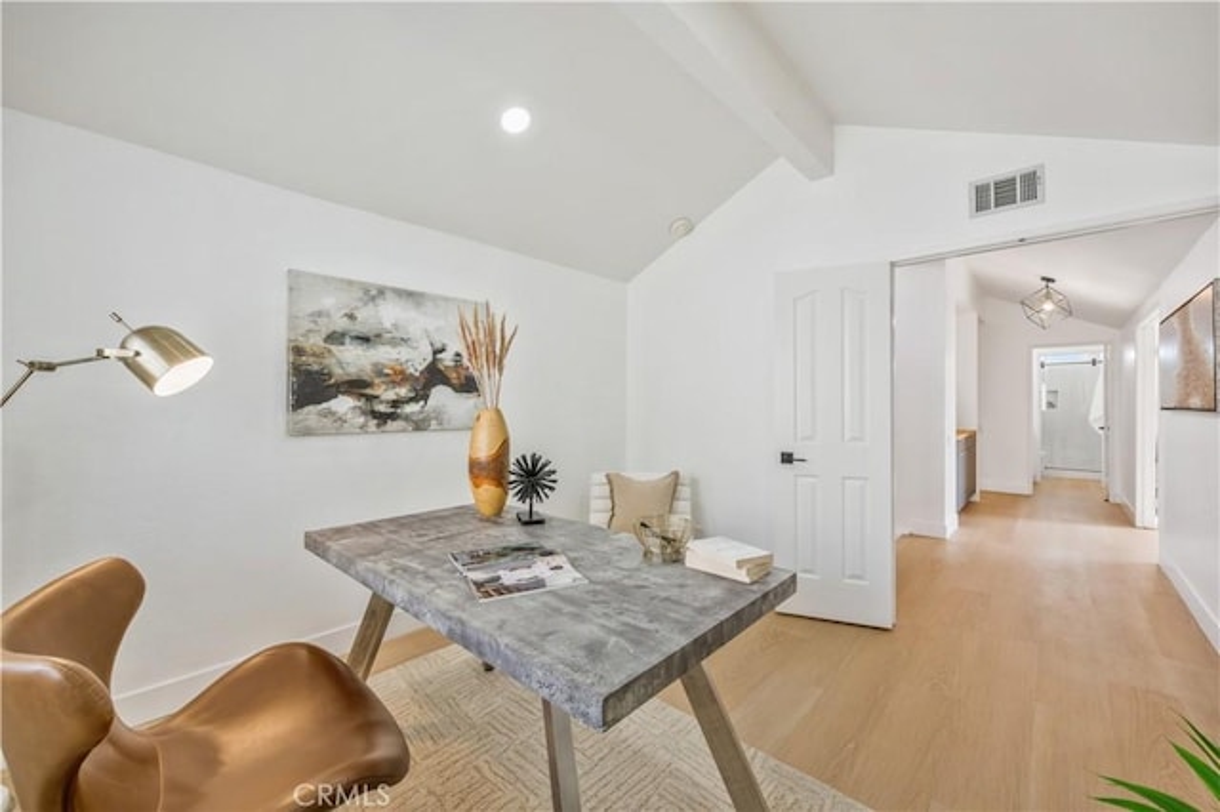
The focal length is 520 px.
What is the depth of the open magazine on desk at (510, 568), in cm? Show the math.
Edge pixels: (451, 556), (585, 581)
Real size ≈ 37.8 cm
Apparent size = √((585 − 451)² + (581 − 556)²) = 136 px
Distance = focal length × real size / apparent size = 520 × 37.8 / 136 = 144.5 cm
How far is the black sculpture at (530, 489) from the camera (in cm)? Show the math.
Edge pixels: (533, 452), (533, 524)
Real size ≈ 30.5 cm
Apparent size = 524 − 452 = 72 px
Distance = focal length × real size / apparent size = 520 × 30.5 / 72 = 220.3 cm
